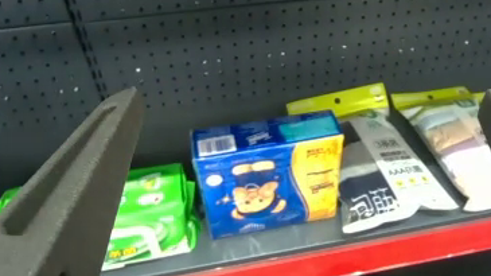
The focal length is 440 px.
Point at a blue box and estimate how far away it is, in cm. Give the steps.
Pixel: (264, 173)
Endpoints: (200, 185), (339, 161)
Size in pixels = sqrt((339 - 200)**2 + (185 - 161)**2) = 141 px
Physical size ~ 15.5 cm
Depth = focal length * physical size / size in pixels = 440 * 15.5 / 141 = 48.4 cm
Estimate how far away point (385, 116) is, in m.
0.671
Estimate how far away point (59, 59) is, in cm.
58.0
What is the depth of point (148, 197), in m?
0.467
